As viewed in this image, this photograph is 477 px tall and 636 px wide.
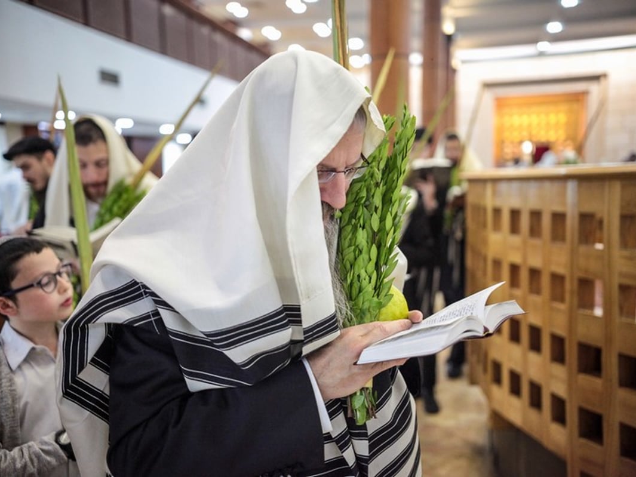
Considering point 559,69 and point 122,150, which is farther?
point 559,69

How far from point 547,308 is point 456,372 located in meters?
2.00

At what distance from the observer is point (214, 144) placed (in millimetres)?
1057

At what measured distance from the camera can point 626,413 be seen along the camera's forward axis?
82.6 inches

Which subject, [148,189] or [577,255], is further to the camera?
[148,189]

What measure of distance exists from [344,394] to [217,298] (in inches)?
12.4

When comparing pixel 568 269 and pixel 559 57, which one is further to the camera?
pixel 559 57

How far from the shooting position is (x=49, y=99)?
16.9ft

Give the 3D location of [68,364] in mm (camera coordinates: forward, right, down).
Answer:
(1049, -483, 244)

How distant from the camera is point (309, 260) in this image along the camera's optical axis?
0.94 meters

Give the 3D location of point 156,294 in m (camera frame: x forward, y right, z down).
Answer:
(1.01, -0.30, 0.10)

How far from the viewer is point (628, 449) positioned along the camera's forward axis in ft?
6.98

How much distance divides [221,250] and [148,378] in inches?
11.0

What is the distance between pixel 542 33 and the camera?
11962 millimetres

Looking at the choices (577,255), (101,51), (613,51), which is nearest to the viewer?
(577,255)

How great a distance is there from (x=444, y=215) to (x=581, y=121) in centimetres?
1146

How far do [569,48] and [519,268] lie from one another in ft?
40.7

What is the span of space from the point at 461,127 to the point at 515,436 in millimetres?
12936

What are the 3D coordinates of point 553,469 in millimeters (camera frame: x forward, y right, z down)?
(2592, 1117, 1094)

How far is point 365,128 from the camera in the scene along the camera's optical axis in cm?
118

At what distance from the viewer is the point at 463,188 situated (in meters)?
4.78

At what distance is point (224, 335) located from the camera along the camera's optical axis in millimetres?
946

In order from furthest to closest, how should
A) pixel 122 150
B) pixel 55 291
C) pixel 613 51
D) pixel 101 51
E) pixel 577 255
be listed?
pixel 613 51
pixel 101 51
pixel 122 150
pixel 577 255
pixel 55 291
